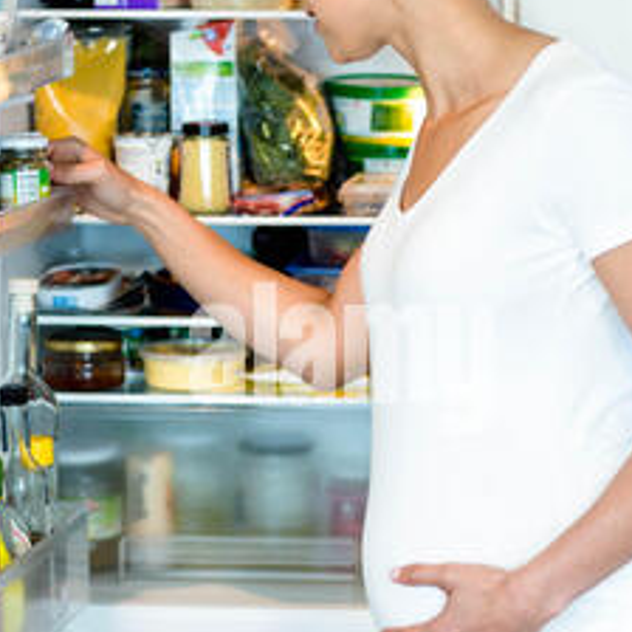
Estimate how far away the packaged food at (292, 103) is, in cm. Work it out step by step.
Endpoints: (262, 33), (266, 189)
True size ≈ 20.7 cm
Size in pixels = √((266 - 262)² + (189 - 33)²) = 156 px
Focal length ≈ 1870 px
Distance = focal length · true size / size in pixels = 1870 · 20.7 / 156 = 248.1 cm
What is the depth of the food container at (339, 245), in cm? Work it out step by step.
Endpoints: (308, 238), (363, 238)
True size ≈ 7.5 cm
Size in pixels = 363 - 308 = 55 px
Distance = focal length · true size / size in pixels = 1870 · 7.5 / 55 = 255.0 cm
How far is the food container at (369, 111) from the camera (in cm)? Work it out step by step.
Endpoints: (331, 107), (424, 107)
True size ≈ 12.4 cm
Size in pixels = 424 - 331 = 93 px
Distance = focal length · true size / size in pixels = 1870 · 12.4 / 93 = 249.3 cm
